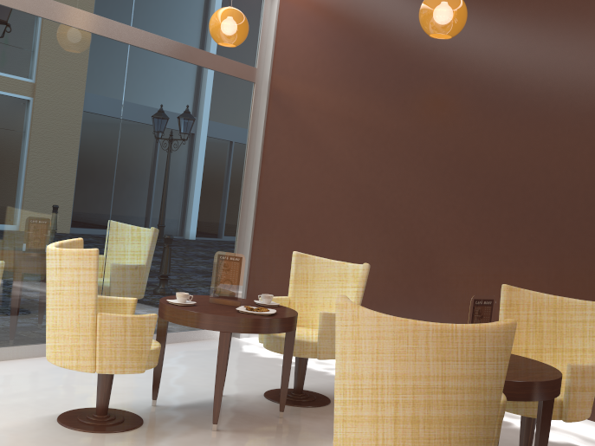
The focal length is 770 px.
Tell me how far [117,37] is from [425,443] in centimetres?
444

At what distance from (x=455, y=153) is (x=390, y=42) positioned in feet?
4.03

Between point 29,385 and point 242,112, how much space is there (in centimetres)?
337

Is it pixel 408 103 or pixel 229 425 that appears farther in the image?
pixel 408 103

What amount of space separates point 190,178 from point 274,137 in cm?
101

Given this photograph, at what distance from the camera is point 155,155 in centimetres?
661

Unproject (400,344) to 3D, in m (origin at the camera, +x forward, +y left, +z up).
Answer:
(2.87, -0.39, -0.46)

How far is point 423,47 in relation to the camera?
6495 millimetres

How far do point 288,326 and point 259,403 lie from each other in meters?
0.80

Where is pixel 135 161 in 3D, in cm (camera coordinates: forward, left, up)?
(644, 134, 51)

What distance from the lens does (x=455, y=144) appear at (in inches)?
246

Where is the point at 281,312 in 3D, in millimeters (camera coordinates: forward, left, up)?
(4868, 103, -564)

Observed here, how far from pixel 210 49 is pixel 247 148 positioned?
103cm

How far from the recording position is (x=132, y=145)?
6.41 meters

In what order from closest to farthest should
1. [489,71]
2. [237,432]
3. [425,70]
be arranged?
[237,432], [489,71], [425,70]

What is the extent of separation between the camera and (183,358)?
641cm

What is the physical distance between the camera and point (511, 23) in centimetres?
596

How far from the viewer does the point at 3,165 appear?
18.1ft

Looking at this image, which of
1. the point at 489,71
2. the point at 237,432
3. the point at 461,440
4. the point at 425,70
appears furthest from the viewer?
the point at 425,70

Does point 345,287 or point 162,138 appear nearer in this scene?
point 345,287

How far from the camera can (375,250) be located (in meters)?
6.69

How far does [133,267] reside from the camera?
655 cm

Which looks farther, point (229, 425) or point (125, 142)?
point (125, 142)
